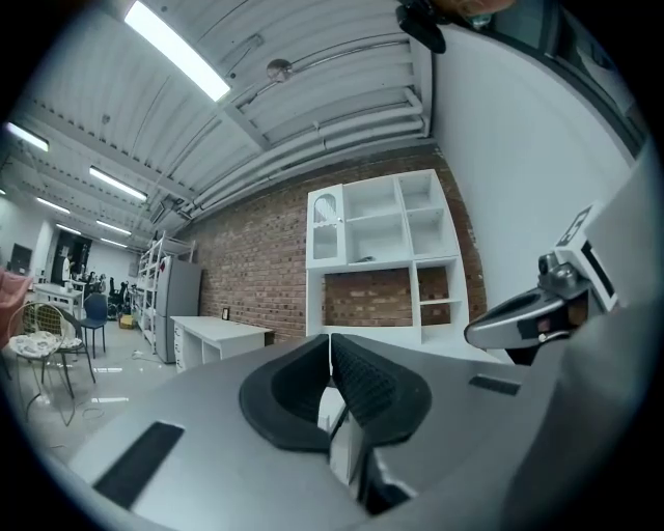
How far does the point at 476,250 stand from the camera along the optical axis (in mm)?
999

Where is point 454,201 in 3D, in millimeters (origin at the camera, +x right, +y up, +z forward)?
(1096, 537, 1129)

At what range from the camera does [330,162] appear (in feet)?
5.60

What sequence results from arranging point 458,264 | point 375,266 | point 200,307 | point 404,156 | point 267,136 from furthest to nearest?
point 200,307 → point 267,136 → point 404,156 → point 375,266 → point 458,264

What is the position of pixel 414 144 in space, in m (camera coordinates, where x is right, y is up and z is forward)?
(0.922, 1.306, 1.378)

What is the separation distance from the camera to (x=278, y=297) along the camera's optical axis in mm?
1554

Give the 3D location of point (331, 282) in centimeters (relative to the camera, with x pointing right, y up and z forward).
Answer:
(0.1, -18.3, 138.1)

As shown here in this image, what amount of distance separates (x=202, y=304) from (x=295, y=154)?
2562mm

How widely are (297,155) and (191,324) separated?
2141 mm

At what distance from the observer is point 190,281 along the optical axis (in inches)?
75.64

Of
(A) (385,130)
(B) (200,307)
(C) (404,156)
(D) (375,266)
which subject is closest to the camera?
(D) (375,266)

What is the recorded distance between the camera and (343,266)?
1.04 meters

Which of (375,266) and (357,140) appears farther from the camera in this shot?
(357,140)

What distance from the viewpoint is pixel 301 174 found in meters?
1.85

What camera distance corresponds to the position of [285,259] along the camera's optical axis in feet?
5.32

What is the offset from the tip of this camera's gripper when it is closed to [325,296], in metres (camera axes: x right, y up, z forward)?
(-0.063, -0.251, 1.267)

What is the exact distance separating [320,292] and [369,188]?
0.96 metres

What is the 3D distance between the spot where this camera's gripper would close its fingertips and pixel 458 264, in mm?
1030

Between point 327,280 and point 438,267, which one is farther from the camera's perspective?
point 327,280

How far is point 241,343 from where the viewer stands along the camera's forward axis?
3.620ft

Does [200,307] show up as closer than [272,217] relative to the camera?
No

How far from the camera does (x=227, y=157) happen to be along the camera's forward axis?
1.77 meters

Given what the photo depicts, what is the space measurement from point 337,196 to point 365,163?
2.519 ft

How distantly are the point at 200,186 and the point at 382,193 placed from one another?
10.139ft

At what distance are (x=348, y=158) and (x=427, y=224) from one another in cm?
121.5

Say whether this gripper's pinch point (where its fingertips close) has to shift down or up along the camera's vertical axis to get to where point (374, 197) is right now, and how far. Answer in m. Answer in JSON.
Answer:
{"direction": "up", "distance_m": 0.630}

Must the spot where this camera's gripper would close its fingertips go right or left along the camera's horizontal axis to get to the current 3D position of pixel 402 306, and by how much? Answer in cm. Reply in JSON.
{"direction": "right", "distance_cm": 54.1}
